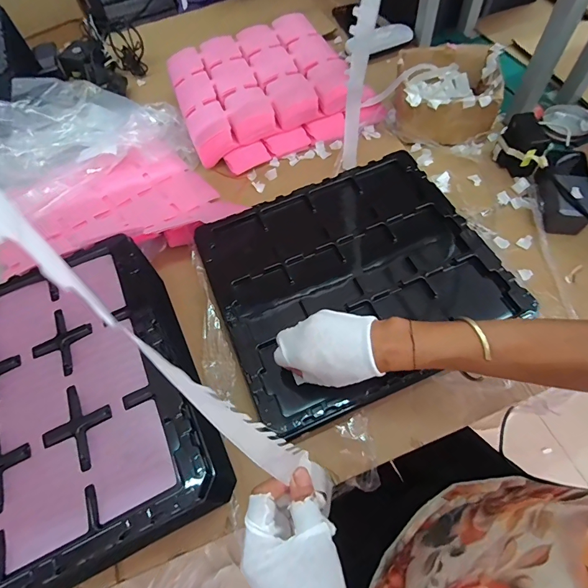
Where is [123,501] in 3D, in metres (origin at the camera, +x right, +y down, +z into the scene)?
(-0.154, 0.188, 0.336)

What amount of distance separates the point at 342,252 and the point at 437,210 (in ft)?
0.52

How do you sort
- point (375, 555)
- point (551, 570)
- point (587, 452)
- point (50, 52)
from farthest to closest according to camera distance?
point (587, 452) → point (50, 52) → point (375, 555) → point (551, 570)

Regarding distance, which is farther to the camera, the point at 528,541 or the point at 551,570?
the point at 528,541

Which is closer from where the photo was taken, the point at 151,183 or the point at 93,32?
the point at 151,183

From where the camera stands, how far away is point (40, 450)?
36.5 cm

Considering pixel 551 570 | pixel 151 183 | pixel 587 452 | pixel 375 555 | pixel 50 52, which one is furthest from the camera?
pixel 587 452

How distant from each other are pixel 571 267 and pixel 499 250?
0.10m

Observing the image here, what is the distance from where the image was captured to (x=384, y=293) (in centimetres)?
50.2

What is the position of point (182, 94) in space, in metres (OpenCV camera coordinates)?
(-0.222, -0.397, 0.737)

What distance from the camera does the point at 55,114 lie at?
0.71 meters

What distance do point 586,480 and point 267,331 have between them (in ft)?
3.95

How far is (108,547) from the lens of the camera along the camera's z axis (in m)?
0.32

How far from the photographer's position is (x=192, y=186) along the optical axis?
66.5 centimetres

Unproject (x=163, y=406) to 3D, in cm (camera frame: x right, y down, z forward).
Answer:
(-13.3, 11.5, 37.6)

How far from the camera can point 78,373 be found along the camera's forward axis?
40.4 cm

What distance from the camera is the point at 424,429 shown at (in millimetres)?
452

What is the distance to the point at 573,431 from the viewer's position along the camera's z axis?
3.649 ft

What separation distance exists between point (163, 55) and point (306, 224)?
68.6 cm

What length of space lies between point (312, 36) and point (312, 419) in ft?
2.42

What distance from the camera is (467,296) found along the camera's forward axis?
1.624ft

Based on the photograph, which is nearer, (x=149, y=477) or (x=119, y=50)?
(x=149, y=477)

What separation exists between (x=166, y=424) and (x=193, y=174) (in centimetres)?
47.2
